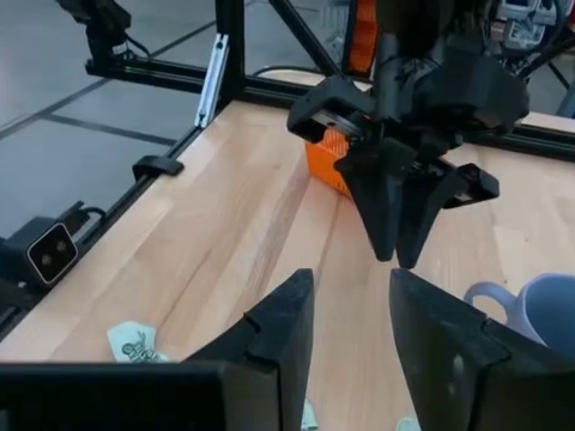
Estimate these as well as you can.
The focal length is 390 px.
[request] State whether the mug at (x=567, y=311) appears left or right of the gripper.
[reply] Right for the mug at (x=567, y=311).
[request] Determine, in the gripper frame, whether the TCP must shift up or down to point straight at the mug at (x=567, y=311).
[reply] To aim directly at the mug at (x=567, y=311), the end effector must shift, in its own frame, down.
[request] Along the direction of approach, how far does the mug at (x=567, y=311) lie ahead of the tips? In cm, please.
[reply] The mug at (x=567, y=311) is 14.5 centimeters ahead.
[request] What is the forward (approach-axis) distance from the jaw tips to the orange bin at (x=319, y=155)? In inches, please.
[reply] The orange bin at (x=319, y=155): 15.1 inches.
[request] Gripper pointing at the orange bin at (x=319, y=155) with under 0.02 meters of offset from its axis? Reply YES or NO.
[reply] NO
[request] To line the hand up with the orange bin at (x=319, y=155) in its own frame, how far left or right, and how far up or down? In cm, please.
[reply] It's 0.3 centimeters to the left and 4.0 centimeters down.
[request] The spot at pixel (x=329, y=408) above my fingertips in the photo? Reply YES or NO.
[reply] NO.
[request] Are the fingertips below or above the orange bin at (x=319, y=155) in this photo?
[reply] In the photo, the fingertips are below the orange bin at (x=319, y=155).
